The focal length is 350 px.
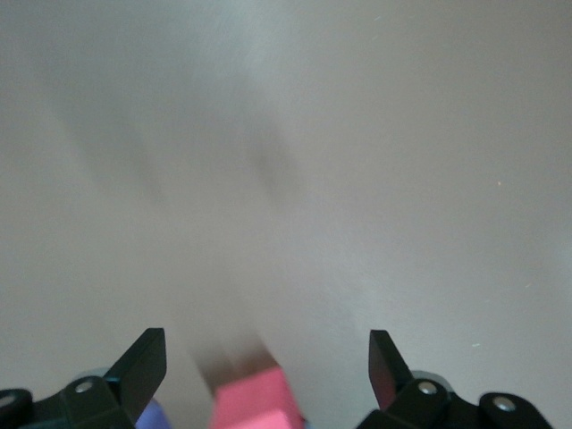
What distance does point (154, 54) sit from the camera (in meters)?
0.277

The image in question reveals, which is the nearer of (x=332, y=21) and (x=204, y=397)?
(x=332, y=21)

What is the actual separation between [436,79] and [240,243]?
216 mm

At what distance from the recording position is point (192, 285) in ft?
0.992

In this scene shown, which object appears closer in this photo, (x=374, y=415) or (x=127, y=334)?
(x=374, y=415)

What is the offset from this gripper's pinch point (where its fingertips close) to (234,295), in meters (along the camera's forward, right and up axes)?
(0.141, -0.037, -0.006)

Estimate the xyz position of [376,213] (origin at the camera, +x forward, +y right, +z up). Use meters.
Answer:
(0.301, 0.076, 0.004)

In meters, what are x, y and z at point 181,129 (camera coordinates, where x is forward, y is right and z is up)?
(0.285, -0.088, 0.074)

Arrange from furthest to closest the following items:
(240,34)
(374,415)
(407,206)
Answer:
(407,206), (240,34), (374,415)

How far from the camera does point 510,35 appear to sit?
11.30 inches

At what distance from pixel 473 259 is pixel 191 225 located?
251 mm

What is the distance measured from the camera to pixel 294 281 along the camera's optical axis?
12.04 inches

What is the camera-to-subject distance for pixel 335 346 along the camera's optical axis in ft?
1.034

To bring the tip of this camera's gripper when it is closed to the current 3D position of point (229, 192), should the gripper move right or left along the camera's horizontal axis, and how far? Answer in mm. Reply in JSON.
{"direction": "left", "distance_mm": 40}

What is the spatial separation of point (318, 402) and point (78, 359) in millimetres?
221

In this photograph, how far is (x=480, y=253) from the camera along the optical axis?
1.017 feet

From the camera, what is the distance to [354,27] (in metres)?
0.281

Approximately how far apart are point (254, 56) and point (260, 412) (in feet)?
0.921

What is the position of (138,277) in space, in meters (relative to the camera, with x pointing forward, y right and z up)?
(0.299, -0.130, -0.051)

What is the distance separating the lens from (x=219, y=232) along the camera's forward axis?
11.71 inches

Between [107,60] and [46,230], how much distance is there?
15.0 centimetres

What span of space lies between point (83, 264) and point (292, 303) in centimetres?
18.4

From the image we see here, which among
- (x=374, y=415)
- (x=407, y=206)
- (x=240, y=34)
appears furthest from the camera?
(x=407, y=206)

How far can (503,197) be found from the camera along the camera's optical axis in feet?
0.999

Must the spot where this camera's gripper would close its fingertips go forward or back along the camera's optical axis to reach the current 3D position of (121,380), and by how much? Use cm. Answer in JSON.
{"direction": "back", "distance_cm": 5.0}

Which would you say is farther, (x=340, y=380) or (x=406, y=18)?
(x=340, y=380)

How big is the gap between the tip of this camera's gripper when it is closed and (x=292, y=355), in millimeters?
163
